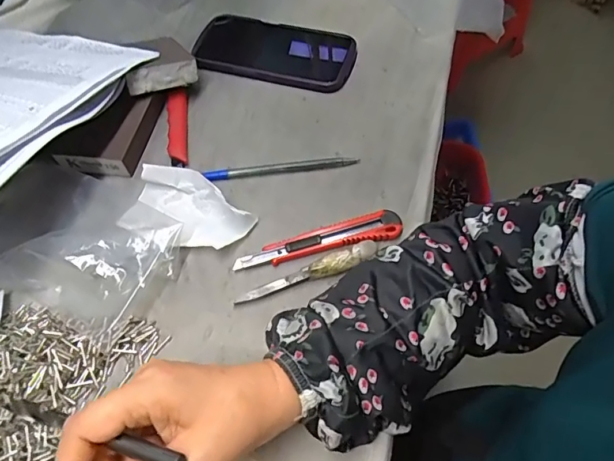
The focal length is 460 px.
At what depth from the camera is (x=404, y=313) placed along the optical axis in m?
0.286

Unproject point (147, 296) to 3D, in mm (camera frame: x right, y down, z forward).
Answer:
(-126, 52, 363)

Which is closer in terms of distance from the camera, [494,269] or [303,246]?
[494,269]

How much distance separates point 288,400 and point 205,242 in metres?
0.163

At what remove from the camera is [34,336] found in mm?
335

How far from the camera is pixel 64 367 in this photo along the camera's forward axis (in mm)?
328

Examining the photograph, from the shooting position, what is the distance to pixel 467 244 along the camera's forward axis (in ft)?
0.980

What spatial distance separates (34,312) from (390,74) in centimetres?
39.0

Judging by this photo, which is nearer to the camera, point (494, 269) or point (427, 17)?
point (494, 269)

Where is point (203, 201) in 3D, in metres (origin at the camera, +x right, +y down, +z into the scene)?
(-0.090, -0.025, 0.404)

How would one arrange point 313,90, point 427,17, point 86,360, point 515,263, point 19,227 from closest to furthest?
point 515,263, point 86,360, point 19,227, point 313,90, point 427,17

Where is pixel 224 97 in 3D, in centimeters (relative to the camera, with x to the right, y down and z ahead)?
(-8.3, -13.4, 46.4)

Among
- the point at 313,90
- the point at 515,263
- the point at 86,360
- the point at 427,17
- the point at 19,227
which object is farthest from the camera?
the point at 427,17

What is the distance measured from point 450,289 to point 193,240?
0.675ft

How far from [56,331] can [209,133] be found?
21.8 centimetres

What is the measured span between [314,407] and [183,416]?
0.076m

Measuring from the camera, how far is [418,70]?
0.473 meters

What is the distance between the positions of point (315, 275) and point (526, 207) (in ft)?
0.512

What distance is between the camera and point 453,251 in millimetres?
301

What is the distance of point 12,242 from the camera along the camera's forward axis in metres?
0.405

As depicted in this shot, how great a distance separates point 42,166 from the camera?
0.416m

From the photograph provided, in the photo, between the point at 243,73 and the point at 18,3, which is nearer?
the point at 243,73

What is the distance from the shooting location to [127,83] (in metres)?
0.424
